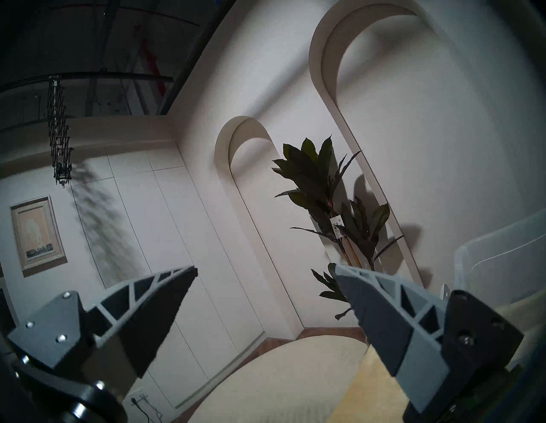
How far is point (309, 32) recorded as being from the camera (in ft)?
3.892

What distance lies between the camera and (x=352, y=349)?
143.1 cm

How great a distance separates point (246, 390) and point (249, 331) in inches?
28.40

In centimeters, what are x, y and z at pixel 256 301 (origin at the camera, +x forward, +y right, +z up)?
(224.2, -13.4, -100.3)

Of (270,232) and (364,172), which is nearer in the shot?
(364,172)

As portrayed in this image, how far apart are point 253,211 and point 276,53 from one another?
140.6cm

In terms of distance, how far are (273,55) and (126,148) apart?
65.58 inches

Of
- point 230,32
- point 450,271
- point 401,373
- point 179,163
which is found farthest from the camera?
point 179,163

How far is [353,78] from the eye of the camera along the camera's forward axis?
1.276 m

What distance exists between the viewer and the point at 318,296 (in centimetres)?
191.3

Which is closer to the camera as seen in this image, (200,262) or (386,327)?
(386,327)

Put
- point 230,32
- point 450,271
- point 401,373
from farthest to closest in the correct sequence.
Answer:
point 230,32 > point 450,271 > point 401,373

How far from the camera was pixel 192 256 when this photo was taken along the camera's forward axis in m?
2.062

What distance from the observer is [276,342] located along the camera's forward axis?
2.142 metres

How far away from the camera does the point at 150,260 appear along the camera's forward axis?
5.828ft

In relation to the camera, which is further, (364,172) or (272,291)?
(272,291)

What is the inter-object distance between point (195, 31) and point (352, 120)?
3461 millimetres

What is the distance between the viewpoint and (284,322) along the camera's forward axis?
6.692ft

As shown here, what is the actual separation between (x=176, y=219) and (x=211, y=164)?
66.8 centimetres

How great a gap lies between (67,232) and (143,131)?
131.1 cm

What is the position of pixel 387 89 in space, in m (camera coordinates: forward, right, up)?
(1.165, 0.738, 0.750)

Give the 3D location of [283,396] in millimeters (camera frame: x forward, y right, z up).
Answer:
(1262, 104, -1301)

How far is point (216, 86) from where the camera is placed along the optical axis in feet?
5.984
